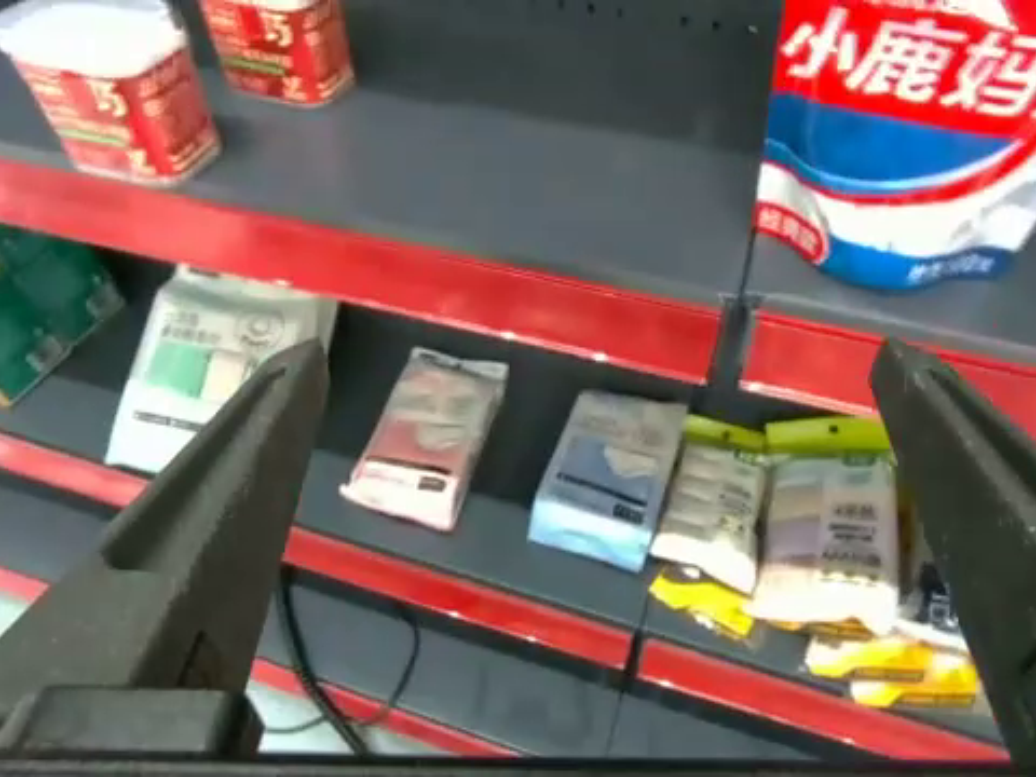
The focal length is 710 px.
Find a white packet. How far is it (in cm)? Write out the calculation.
Position in the image: (829, 568)
Edges: (768, 531), (896, 547)
Apparent size = √((896 - 768)² + (547 - 531)²) = 129 px
True size ≈ 11.0 cm
Distance = focal length × true size / apparent size = 710 × 11.0 / 129 = 60.5 cm
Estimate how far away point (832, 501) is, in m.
0.663
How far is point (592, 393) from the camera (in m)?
0.780
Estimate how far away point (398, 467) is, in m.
0.727
